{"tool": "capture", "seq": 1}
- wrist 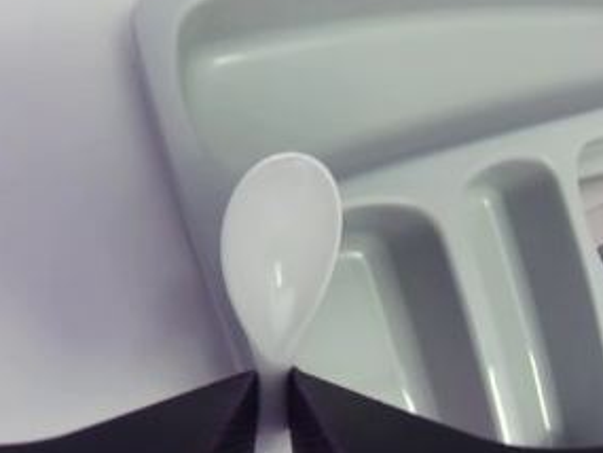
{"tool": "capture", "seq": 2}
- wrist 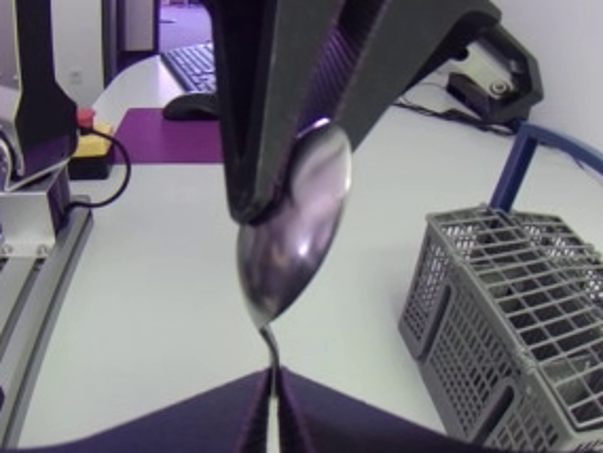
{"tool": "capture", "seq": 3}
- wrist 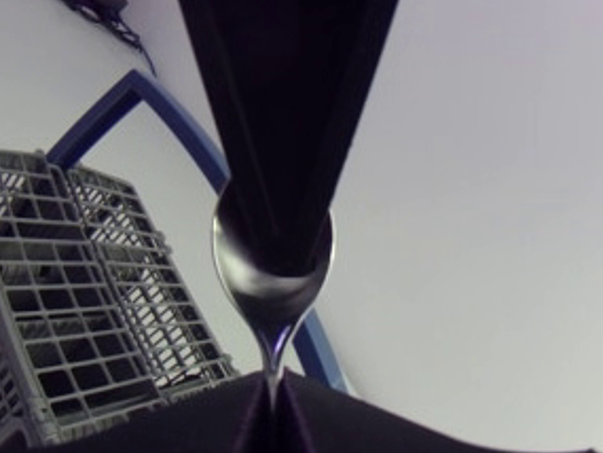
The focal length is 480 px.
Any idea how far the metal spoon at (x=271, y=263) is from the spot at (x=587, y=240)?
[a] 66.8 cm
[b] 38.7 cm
a
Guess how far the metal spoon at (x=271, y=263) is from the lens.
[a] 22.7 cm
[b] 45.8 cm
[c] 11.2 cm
c
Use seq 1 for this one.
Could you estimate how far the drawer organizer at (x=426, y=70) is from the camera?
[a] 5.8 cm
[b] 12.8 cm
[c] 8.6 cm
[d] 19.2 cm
d
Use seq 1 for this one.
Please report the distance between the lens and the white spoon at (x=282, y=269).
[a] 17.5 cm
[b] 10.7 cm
b
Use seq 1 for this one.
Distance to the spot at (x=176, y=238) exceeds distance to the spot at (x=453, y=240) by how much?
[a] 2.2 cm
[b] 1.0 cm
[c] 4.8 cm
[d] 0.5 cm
a
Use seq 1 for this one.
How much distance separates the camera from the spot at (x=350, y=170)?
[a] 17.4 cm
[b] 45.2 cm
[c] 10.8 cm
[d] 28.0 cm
a
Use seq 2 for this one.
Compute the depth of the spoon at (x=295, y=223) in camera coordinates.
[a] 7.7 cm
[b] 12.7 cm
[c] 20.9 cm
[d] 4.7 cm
a
